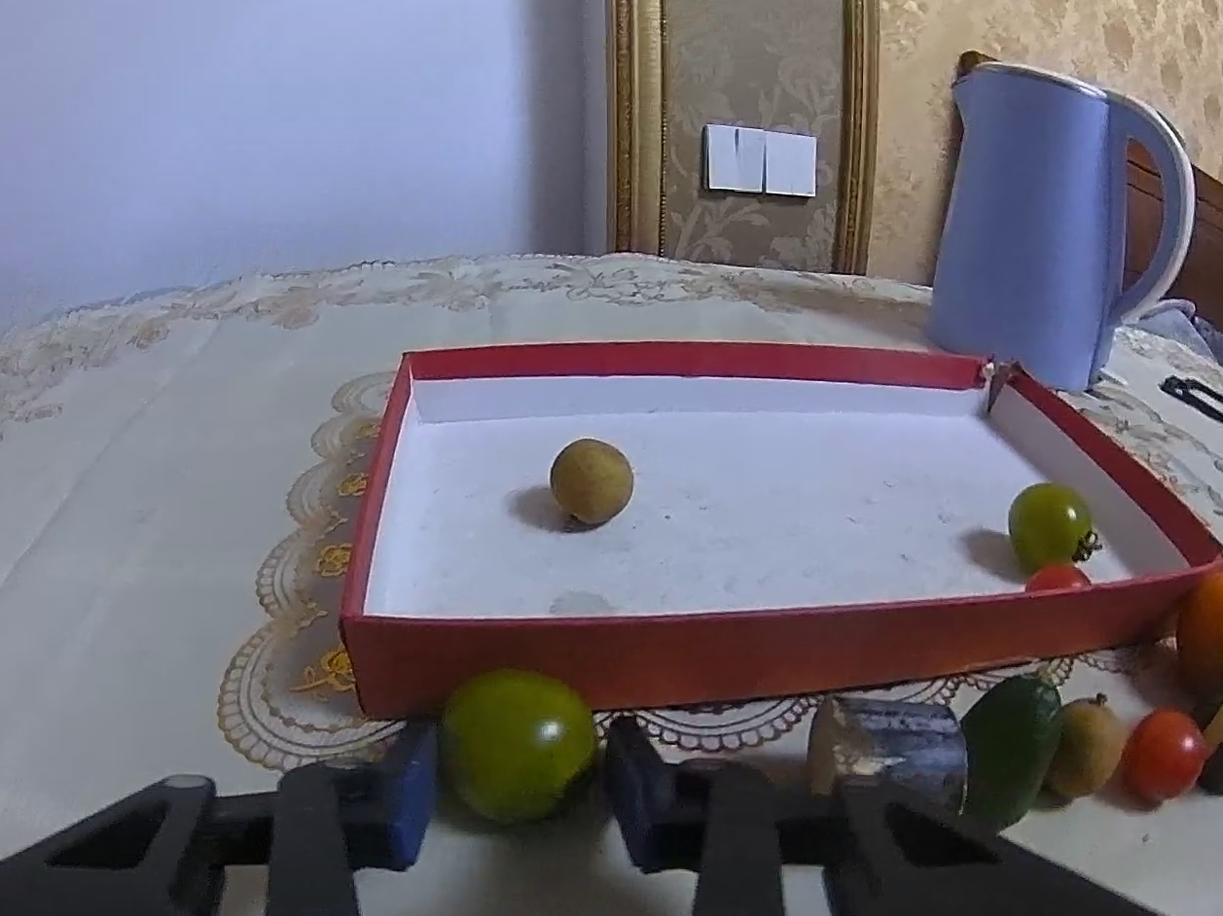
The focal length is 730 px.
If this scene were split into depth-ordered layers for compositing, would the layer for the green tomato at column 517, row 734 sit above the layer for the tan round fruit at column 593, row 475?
yes
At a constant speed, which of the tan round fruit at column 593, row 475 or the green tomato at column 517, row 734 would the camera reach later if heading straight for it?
the tan round fruit
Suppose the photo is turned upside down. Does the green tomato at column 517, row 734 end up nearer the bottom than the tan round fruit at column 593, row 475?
no
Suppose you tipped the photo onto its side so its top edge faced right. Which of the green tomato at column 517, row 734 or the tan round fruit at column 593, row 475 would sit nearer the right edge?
the tan round fruit
